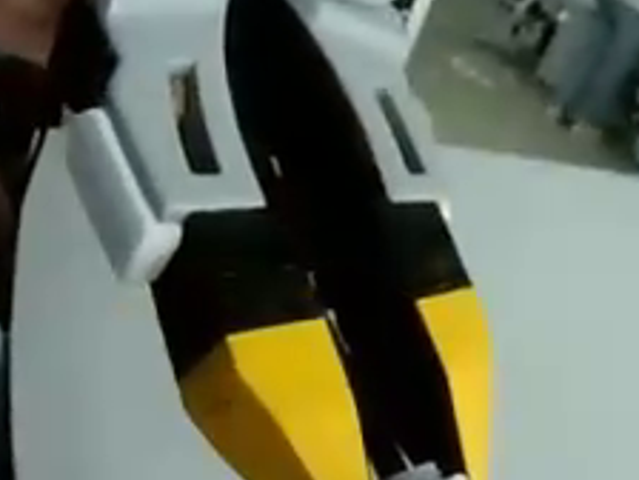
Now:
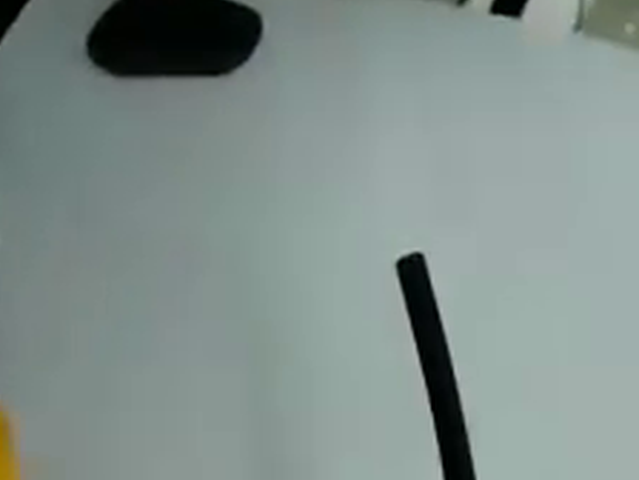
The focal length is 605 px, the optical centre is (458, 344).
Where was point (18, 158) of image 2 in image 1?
[88, 234]
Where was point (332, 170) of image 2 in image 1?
hidden
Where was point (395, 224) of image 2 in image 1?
hidden
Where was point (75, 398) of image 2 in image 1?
hidden
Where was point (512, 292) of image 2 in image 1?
hidden
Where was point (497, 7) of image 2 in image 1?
hidden
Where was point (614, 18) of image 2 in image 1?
hidden
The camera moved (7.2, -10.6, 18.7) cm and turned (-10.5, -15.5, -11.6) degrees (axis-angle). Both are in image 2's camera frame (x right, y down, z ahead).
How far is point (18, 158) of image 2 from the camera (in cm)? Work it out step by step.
Same point in image 1: (88, 234)
Lens distortion: too large to triangulate
Estimated depth ~ 21.9 cm
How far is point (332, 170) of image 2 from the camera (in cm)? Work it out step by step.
Same point in image 1: hidden, so can't triangulate
Estimated depth ~ 27.0 cm
